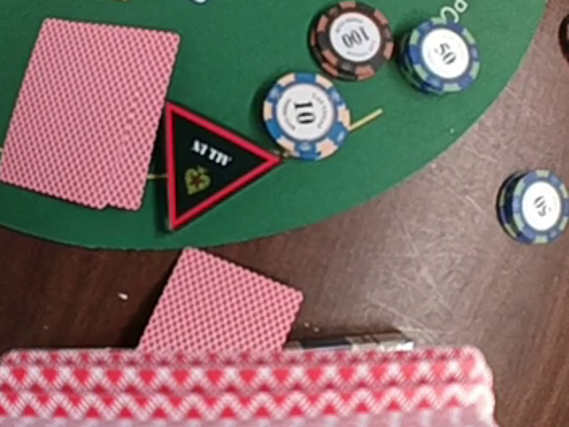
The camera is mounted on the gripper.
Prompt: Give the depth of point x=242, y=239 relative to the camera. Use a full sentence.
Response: Measured from the camera, point x=242, y=239 is 26.6 centimetres away.

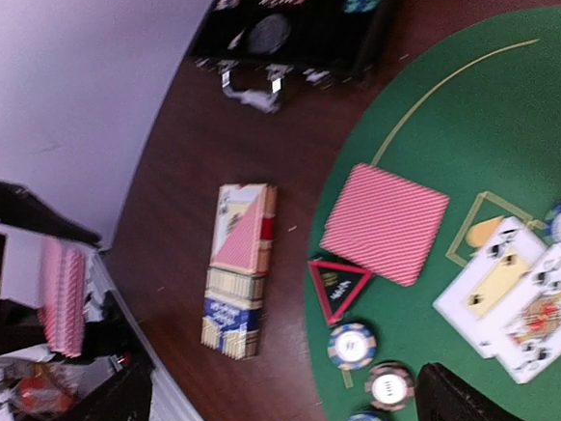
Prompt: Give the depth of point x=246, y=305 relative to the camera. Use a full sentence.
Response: Measured from the camera, point x=246, y=305 is 32.0 centimetres away.

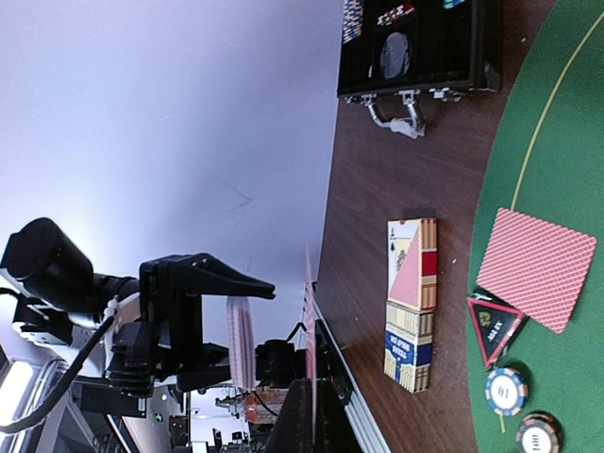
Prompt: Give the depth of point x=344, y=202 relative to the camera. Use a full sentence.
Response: Measured from the camera, point x=344, y=202 is 53.2 centimetres away.

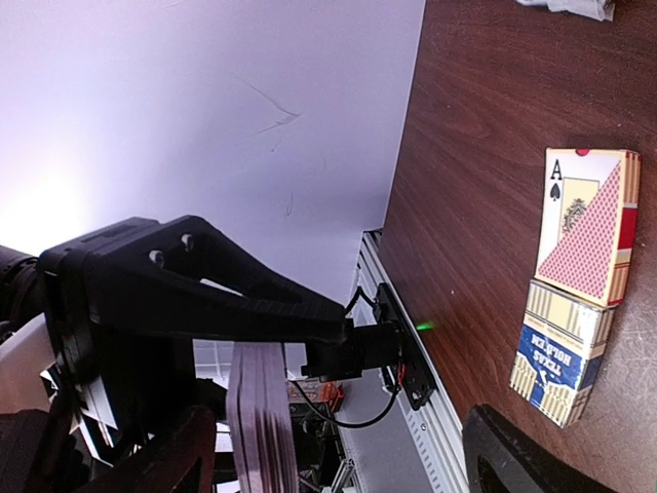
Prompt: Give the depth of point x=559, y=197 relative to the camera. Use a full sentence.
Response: Measured from the camera, point x=559, y=197 is 19.1 centimetres away.

